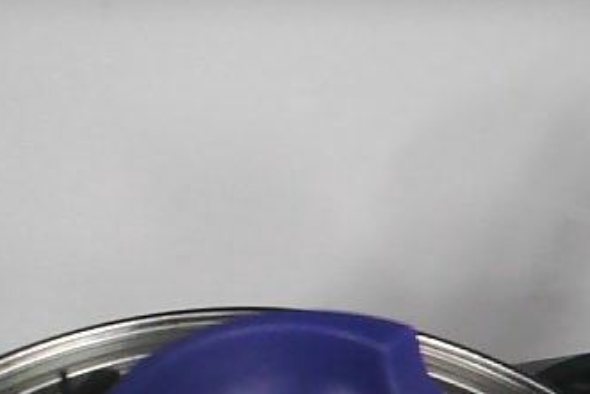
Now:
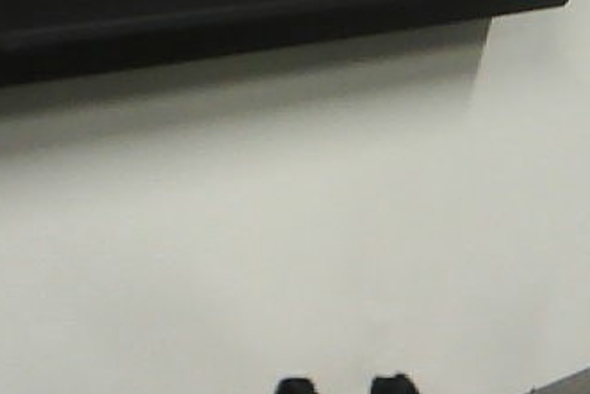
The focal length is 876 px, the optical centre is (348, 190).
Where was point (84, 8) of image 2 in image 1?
out of view
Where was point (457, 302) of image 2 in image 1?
out of view
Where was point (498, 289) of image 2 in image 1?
out of view
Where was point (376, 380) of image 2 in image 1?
on the gripper
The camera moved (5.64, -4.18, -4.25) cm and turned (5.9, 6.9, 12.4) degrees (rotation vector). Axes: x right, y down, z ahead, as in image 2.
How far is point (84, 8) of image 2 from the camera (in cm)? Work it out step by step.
Same point in image 1: out of view, so can't triangulate
Depth by eye ≈ 37.5 cm
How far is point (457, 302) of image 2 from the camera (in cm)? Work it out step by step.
Same point in image 1: out of view, so can't triangulate
Depth by eye ≈ 61.0 cm
